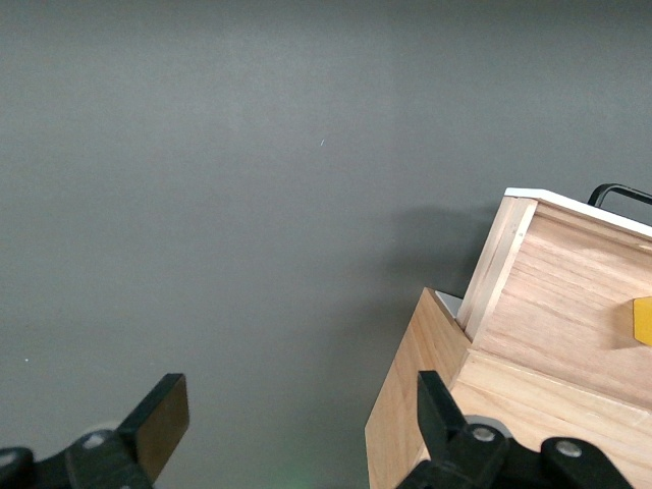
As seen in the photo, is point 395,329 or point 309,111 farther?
point 395,329

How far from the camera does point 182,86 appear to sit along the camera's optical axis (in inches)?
20.83

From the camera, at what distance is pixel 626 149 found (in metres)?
0.530

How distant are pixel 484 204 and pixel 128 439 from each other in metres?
0.534

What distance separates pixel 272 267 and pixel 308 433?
291mm

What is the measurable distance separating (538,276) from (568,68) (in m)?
0.282

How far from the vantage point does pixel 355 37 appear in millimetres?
509

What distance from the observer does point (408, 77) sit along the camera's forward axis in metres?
0.518

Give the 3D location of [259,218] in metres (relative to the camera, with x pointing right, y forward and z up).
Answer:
(-0.100, 0.569, 0.044)

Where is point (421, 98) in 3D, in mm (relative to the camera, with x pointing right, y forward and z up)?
(123, 524, 200)

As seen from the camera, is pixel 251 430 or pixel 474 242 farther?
pixel 251 430

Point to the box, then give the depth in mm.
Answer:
(408, 427), 466 mm

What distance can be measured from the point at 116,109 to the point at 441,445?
0.589m

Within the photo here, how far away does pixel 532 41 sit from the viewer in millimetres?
503

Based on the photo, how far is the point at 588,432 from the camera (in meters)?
0.393

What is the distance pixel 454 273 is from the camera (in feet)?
1.901

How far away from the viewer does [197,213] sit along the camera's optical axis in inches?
22.44

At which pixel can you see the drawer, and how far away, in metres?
(551, 306), 0.456 metres

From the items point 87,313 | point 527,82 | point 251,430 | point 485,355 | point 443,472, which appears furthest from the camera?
point 251,430
